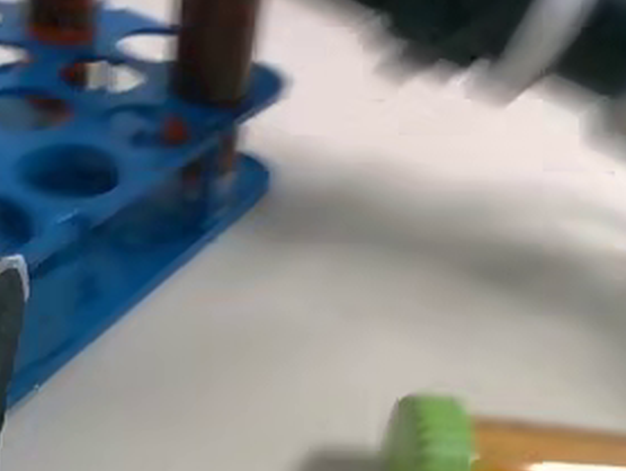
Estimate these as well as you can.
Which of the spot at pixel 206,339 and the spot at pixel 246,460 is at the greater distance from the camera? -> The spot at pixel 206,339.
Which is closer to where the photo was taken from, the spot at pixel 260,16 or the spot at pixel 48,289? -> The spot at pixel 48,289.
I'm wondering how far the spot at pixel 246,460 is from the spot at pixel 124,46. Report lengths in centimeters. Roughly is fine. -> 17 cm.
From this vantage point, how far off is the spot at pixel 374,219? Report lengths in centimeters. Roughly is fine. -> 32 cm.
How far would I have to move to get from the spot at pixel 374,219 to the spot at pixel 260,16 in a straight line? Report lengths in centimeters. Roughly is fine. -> 9 cm.
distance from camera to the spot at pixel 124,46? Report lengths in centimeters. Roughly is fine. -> 32 cm.
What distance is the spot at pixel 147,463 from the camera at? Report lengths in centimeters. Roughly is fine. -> 22 cm.
